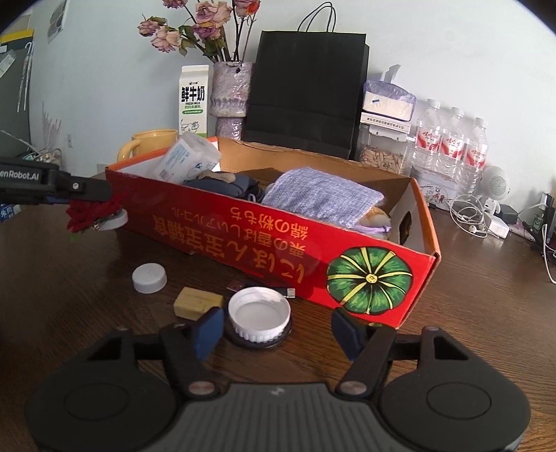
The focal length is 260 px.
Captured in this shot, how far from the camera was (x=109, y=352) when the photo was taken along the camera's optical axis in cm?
6.9

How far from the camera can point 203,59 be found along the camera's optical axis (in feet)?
2.020

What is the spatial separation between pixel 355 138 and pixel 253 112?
9.69 inches

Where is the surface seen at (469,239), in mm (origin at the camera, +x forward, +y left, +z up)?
(351, -324, 19)

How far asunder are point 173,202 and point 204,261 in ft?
0.196

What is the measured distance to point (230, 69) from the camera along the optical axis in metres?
0.496

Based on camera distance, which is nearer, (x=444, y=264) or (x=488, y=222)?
(x=444, y=264)

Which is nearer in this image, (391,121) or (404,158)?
(391,121)

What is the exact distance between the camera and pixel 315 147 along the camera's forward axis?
1.732ft

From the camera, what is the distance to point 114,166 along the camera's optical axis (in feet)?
0.792

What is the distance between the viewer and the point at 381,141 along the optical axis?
0.461 meters

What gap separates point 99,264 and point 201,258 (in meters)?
0.106

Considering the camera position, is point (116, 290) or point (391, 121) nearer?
point (116, 290)

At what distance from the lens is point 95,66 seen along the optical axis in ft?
2.521

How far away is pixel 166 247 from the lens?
24.0 centimetres

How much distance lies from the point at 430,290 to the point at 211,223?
0.716 feet

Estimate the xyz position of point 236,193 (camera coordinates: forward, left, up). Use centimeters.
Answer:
(26.9, 4.5, 6.1)
